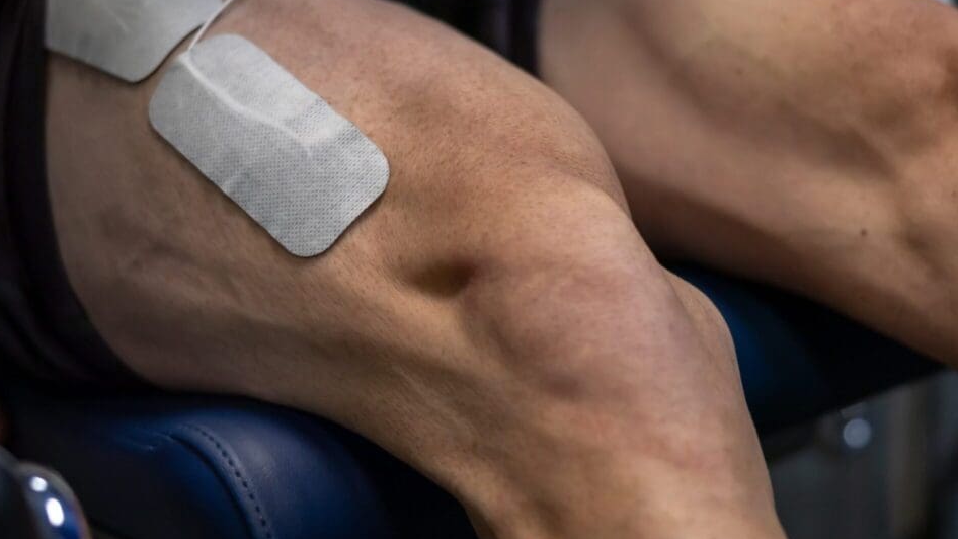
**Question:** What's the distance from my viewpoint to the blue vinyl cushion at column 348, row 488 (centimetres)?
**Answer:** about 90.8 centimetres

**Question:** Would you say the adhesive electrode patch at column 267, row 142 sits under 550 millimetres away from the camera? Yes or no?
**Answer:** no

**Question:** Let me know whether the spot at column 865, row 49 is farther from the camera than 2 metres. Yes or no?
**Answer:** no

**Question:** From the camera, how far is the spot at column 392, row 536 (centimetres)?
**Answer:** about 91.6 centimetres

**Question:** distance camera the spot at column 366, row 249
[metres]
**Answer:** about 0.887 metres

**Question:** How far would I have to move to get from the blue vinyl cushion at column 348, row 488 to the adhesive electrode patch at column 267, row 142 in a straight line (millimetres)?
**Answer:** about 132 millimetres

